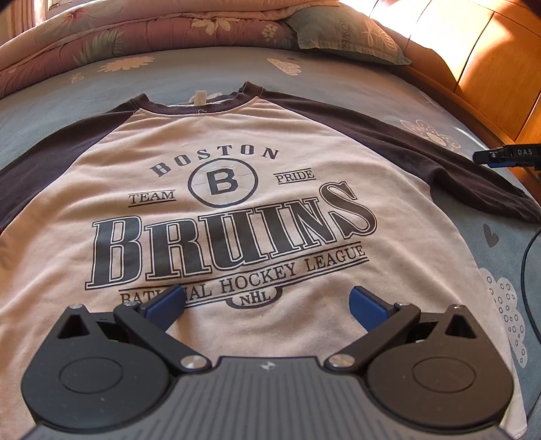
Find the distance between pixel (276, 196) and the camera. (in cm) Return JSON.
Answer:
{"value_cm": 21.1}
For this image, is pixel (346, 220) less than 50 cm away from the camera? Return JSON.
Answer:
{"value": true}
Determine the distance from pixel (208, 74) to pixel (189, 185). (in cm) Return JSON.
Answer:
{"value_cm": 32.6}
